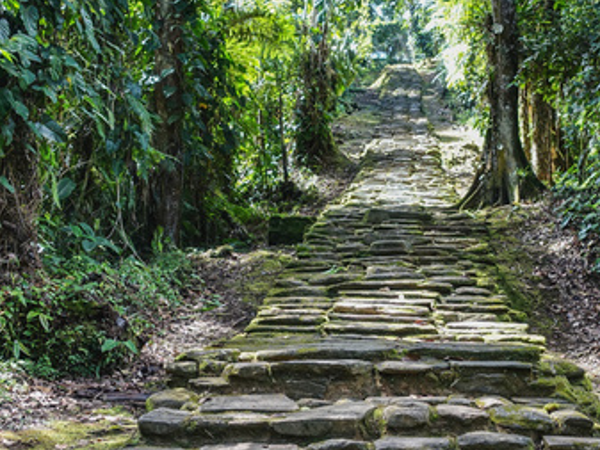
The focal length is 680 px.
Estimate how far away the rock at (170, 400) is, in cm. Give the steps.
Endpoints: (146, 400), (194, 399)
True size ≈ 23.6 cm
Size in pixels = sqrt((194 - 146)^2 + (400 - 399)^2) = 48 px
Distance from the camera = focal length * true size / size in pixels = 680 * 23.6 / 48 = 334.3 cm
